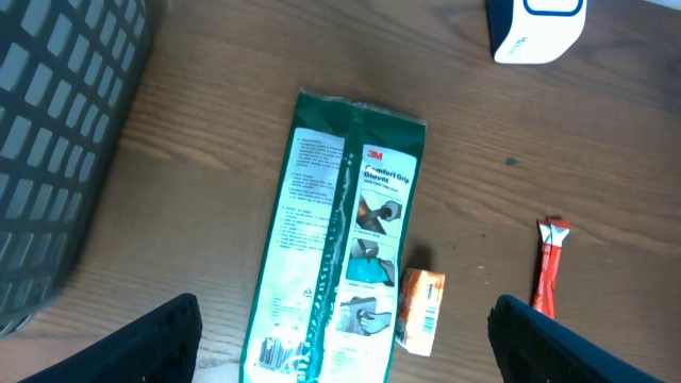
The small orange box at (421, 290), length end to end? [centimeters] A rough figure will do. 7
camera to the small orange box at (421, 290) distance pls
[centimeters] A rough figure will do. 32
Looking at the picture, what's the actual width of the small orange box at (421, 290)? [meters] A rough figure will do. 0.04
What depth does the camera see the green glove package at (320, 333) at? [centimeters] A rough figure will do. 31
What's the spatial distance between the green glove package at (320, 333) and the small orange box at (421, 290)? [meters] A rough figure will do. 0.10
